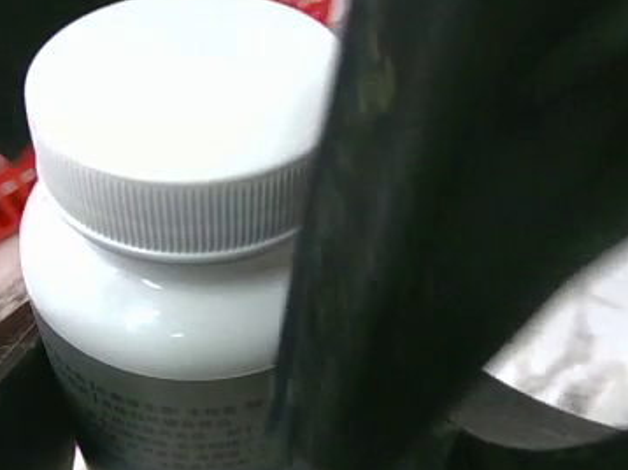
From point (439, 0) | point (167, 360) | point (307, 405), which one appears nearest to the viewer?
point (439, 0)

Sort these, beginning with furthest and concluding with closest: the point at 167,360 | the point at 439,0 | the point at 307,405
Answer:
the point at 167,360 > the point at 307,405 > the point at 439,0

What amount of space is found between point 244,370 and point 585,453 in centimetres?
4.7

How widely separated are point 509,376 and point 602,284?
0.301ft

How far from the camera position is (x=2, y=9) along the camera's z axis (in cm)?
10.9

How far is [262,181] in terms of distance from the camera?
0.07m

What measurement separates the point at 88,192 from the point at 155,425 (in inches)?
1.51

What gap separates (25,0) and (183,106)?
0.186 feet

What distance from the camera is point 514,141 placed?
0.162 feet

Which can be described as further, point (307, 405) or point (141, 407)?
point (141, 407)

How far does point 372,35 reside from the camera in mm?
45

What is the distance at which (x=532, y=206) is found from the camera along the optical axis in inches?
2.19

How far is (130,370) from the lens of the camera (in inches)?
3.31

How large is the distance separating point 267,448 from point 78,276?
0.04 m

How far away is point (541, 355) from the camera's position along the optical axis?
424 millimetres

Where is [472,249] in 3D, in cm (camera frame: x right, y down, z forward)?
(1.2, 0.1, 5.4)

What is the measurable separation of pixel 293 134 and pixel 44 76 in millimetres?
30

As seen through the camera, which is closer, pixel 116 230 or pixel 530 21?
pixel 530 21

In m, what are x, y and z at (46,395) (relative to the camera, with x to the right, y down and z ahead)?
(-0.043, 0.026, 0.107)

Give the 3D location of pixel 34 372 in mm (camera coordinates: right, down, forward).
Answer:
(-42, 21, 101)

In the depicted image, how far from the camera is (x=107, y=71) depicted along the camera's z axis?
0.254ft

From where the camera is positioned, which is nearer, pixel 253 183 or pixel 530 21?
pixel 530 21

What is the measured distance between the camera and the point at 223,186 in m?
0.07
